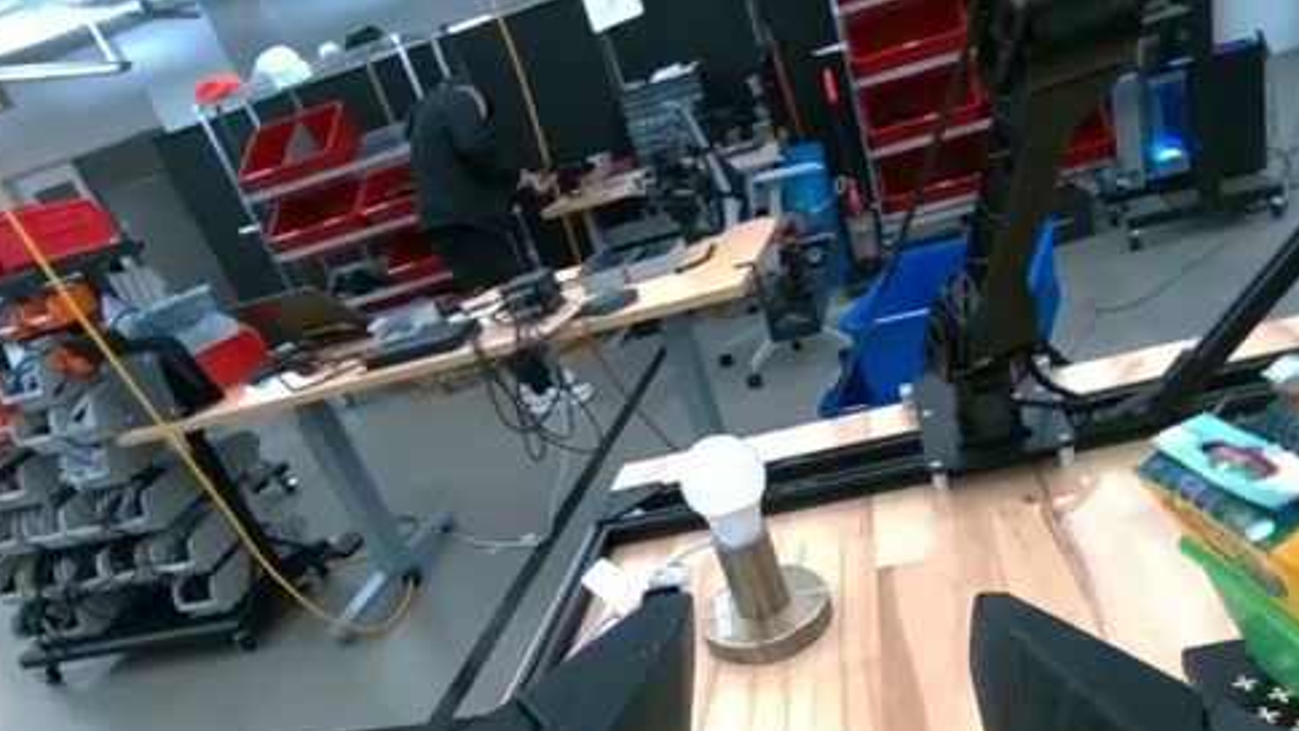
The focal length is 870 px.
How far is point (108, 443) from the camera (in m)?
2.441
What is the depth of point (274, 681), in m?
2.583
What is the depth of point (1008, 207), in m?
0.565
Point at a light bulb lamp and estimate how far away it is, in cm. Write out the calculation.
Location: (767, 614)
Edge pixels: (741, 441), (773, 663)
Size in the image = sqrt((773 - 741)^2 + (663 - 441)^2) = 224 px
True size ≈ 15.8 cm
Depth = focal length * true size / size in the image = 870 * 15.8 / 224 = 61.4 cm
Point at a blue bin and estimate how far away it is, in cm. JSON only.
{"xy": [887, 357], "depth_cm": 194.5}
